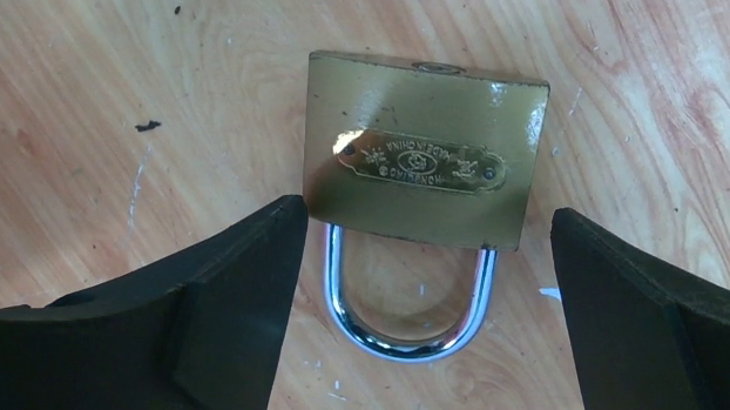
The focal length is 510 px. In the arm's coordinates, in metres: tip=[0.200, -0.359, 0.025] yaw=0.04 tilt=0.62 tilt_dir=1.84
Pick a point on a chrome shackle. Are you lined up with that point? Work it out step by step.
Chrome shackle: at (404, 349)
Going straight down, the gripper lands at: (427, 215)
Gap right in the picture: about -0.009 m
Gap up in the picture: about -0.056 m
Picture right, in the arm's axes = (cos(yaw), sin(yaw)) = (cos(0.04), sin(0.04)) = (0.999, 0.040)
Picture up, in the arm's axes = (-sin(yaw), cos(yaw)) = (-0.040, 0.999)
Move = gap right * picture right + gap up * picture up = -0.009 * (0.999, 0.040) + (-0.056) * (-0.040, 0.999) = (-0.007, -0.056) m
New position = tip + move = (0.200, -0.359) + (-0.007, -0.056) = (0.193, -0.415) m
Distance to move = sqrt((-0.007)^2 + (-0.056)^2) = 0.056 m
Lined up (within 0.02 m)? 0.056 >= 0.02, so no
